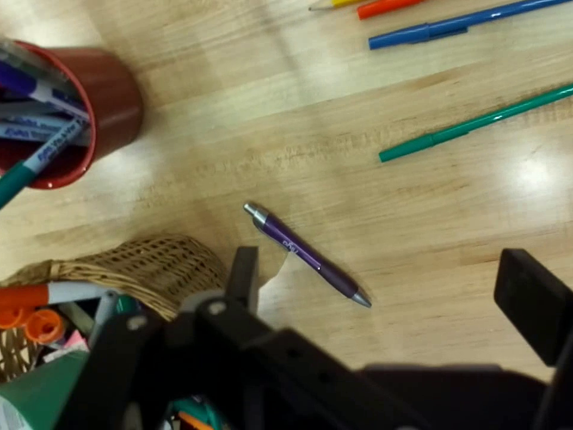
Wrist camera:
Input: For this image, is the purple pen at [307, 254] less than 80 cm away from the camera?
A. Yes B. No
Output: A
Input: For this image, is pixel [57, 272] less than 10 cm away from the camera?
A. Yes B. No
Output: B
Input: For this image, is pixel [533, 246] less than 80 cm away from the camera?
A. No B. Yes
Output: B
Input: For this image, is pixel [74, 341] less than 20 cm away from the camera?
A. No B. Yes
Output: A
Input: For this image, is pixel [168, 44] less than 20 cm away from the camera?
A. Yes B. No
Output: B
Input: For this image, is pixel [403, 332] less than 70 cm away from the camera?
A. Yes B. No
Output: A
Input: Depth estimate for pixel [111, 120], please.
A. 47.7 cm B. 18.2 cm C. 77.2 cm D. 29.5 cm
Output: D
